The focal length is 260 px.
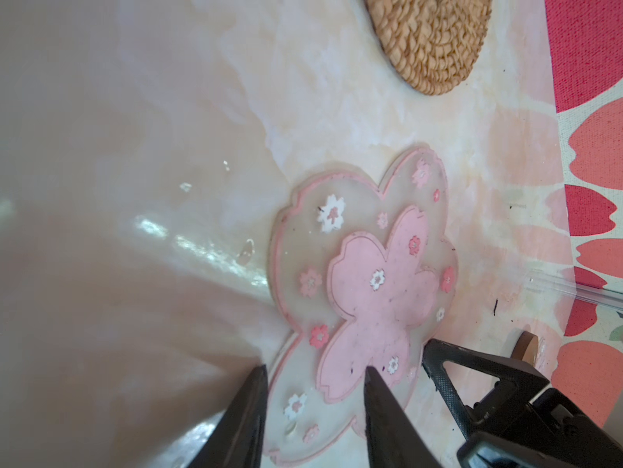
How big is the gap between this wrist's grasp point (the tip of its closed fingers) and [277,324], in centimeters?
2.3

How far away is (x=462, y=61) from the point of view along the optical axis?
0.135 metres

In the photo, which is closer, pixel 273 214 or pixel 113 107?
pixel 113 107

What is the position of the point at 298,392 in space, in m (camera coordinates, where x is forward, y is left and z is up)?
(0.109, 0.005, -0.061)

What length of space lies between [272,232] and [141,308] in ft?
0.136

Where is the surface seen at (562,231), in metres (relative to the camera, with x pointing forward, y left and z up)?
(0.409, -0.402, 0.004)

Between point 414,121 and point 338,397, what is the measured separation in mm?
131

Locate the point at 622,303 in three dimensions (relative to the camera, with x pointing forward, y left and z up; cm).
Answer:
(62.7, -76.3, -15.9)

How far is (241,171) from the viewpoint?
0.080 metres

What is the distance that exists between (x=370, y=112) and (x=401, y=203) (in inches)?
1.78

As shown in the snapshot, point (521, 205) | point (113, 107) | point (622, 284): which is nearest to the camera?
point (113, 107)

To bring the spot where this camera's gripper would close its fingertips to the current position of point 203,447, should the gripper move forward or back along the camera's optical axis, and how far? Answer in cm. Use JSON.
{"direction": "back", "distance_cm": 3.4}

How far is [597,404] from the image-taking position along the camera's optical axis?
600mm

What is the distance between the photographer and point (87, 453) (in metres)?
0.069

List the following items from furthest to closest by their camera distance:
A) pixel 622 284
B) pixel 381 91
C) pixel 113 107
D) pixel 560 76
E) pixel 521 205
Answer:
pixel 622 284
pixel 560 76
pixel 521 205
pixel 381 91
pixel 113 107

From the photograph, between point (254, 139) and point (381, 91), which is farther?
point (381, 91)

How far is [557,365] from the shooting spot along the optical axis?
665 mm

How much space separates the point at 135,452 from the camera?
76 millimetres

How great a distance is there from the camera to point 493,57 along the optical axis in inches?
6.59

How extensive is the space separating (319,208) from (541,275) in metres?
0.427

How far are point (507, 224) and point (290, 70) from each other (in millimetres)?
248

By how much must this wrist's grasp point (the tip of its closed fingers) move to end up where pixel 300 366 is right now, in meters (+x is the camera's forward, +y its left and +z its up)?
(0.011, 0.006, -0.001)

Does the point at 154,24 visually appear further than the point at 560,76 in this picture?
No

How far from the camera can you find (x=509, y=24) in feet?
0.568

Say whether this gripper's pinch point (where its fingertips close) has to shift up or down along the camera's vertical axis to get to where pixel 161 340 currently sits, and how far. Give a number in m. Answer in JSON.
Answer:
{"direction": "up", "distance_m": 0.021}

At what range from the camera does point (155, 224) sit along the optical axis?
0.225ft

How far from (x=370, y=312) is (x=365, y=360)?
0.025m
